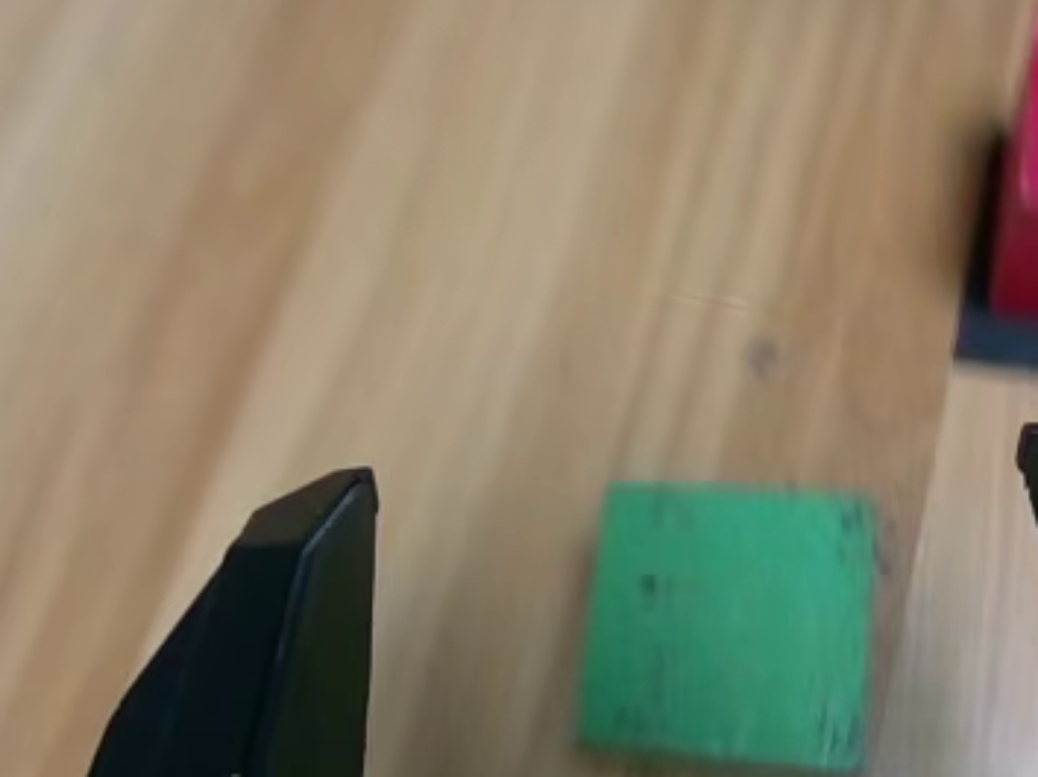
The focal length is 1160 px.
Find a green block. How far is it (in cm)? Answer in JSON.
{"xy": [737, 625], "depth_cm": 17.0}
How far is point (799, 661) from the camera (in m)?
0.166
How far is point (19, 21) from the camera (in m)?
0.300
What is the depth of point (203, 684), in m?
0.084
